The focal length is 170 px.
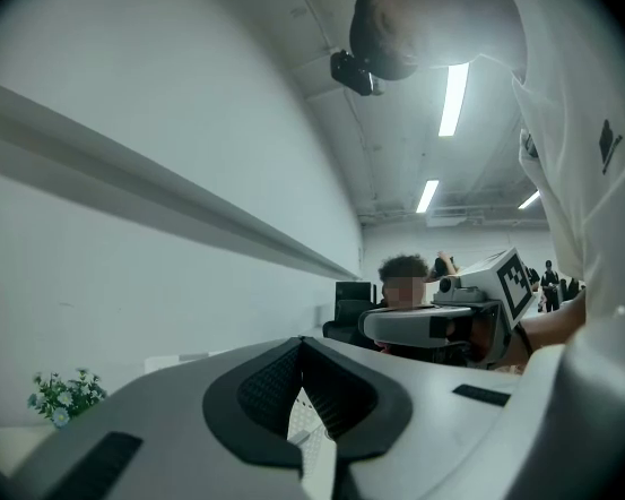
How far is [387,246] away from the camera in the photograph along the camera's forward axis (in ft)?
16.252

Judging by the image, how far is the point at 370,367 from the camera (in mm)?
67

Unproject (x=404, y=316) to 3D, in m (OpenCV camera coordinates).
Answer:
(0.078, 0.056, 0.132)

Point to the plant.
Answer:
(66, 394)

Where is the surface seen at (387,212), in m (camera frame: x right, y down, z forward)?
(2.129, -1.079, 4.634)

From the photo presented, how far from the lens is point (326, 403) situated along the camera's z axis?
0.074 meters

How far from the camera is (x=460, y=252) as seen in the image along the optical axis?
410.9 cm

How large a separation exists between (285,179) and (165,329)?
101.7 centimetres

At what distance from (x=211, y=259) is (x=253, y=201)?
32.5 cm

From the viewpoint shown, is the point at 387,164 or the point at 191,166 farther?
the point at 387,164

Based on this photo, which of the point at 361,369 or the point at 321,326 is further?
the point at 321,326

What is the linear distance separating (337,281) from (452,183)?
352.6 centimetres

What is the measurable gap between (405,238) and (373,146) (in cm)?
317.2

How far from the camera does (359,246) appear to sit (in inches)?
180.41

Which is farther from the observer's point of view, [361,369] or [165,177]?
[165,177]

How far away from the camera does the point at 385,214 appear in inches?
185.64

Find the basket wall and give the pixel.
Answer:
(305, 420)

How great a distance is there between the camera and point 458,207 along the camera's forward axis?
12.339 ft

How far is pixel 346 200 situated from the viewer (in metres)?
3.262
